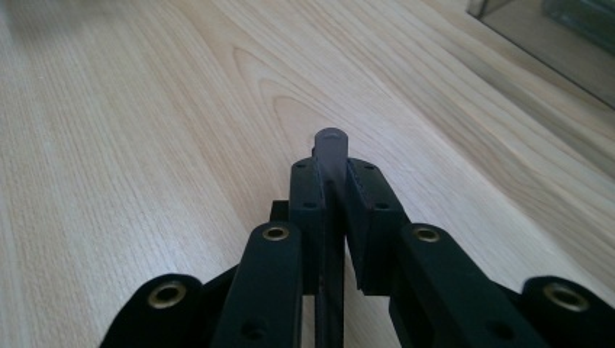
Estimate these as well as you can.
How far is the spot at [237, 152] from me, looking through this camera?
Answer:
That's 14.0 centimeters.
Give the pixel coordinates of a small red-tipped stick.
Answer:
I'd need a view that shows the small red-tipped stick, and this one doesn't.
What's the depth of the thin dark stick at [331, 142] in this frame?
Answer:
The depth is 9.4 centimeters.
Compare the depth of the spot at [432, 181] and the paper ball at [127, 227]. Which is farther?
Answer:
I can't see the paper ball here.
